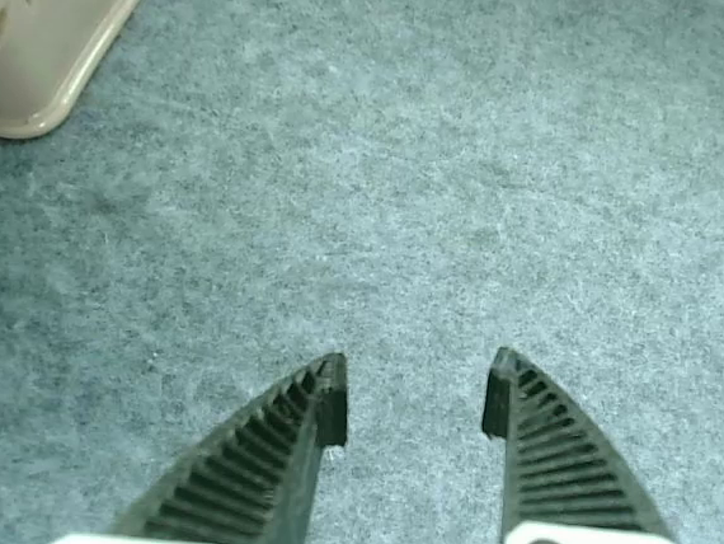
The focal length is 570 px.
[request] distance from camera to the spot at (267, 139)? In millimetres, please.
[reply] Roughly 229 mm
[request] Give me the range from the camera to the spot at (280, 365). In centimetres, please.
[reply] Roughly 20.2 cm
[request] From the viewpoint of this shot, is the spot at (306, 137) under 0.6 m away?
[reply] Yes
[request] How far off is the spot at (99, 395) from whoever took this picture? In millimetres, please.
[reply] Roughly 189 mm
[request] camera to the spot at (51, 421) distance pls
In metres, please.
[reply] Roughly 0.185 m
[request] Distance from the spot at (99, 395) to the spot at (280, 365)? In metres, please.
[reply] Roughly 0.057 m
